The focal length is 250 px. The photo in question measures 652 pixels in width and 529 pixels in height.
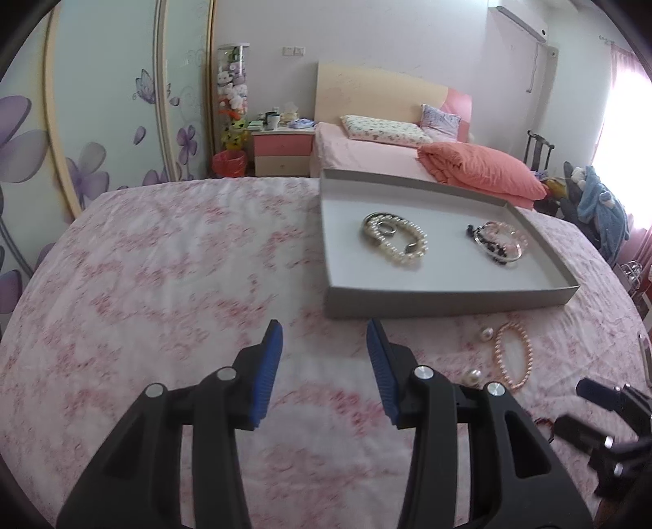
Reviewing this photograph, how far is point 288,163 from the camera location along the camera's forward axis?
181.0 cm

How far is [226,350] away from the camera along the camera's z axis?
157 millimetres

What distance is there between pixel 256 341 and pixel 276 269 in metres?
0.07

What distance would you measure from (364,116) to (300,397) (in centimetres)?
220.2

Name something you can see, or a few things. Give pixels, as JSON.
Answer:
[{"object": "white pearl bracelet", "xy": [395, 239]}]

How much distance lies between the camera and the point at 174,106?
1071mm

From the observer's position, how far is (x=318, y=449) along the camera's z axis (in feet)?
0.38

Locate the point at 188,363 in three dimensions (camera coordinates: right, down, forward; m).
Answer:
(-0.094, 0.067, 0.144)

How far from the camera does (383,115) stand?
6.038 ft

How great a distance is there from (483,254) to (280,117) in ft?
6.31

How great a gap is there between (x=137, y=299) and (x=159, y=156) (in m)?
1.33

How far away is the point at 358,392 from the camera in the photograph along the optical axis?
0.477 ft

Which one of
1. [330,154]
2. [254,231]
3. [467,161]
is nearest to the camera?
[254,231]

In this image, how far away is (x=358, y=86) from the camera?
5.454 feet

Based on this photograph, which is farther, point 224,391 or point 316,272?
point 316,272

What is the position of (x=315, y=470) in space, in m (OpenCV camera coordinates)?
(-0.005, 0.115, 0.106)

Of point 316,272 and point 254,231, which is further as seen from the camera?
point 254,231

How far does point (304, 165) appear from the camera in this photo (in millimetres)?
1834
